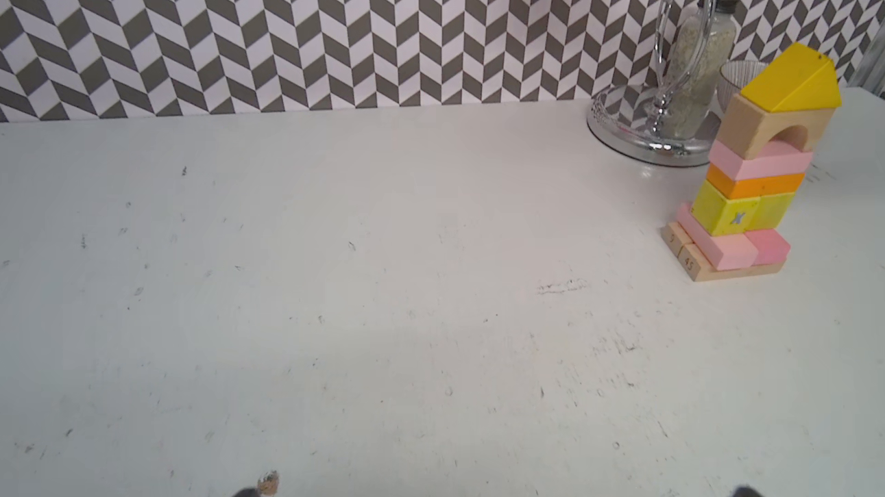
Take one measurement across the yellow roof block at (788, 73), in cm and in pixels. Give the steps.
True span ≈ 3.8 cm
Edge pixels: (787, 49), (791, 110)
Span in pixels = √((791 - 787)² + (110 - 49)²) = 61 px
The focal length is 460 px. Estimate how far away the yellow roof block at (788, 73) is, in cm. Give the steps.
Distance from the camera = focal length · true span / span in pixels = 460 · 3.8 / 61 = 28.7 cm
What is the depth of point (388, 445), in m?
0.235
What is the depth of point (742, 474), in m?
0.241
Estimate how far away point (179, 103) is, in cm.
48.1
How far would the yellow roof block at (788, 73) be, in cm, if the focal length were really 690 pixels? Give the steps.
Distance from the camera = focal length · true span / span in pixels = 690 · 3.8 / 61 = 43.0 cm
